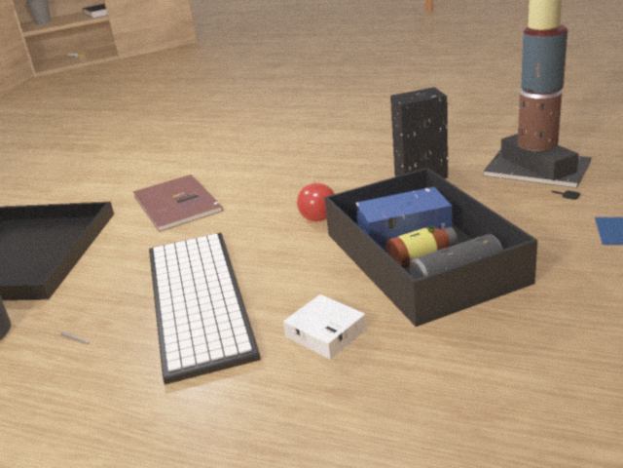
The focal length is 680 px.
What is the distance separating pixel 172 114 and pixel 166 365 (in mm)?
1085

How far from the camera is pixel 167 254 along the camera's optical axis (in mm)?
1154

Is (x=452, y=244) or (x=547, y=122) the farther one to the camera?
(x=547, y=122)

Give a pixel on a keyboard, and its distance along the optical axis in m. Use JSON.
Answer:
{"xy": [199, 309], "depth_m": 1.008}

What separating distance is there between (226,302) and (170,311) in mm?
83

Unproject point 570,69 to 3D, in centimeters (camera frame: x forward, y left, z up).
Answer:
(180.9, -69.1, 43.7)

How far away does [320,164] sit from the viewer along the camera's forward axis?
57.19 inches

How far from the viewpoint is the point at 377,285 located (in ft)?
3.382

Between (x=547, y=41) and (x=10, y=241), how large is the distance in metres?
1.044

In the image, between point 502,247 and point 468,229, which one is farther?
point 468,229

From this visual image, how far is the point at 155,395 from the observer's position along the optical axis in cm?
87.6

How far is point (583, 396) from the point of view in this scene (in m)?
0.793

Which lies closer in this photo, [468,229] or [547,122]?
[468,229]

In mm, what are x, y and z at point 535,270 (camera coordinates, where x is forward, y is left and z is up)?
(983, -324, -53)

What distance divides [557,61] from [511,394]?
0.644 metres

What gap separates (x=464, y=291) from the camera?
94.5cm

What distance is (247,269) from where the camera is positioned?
3.663 feet

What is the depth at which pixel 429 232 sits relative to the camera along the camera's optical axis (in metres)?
1.051

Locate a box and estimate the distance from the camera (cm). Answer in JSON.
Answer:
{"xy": [420, 131], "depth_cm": 126.5}
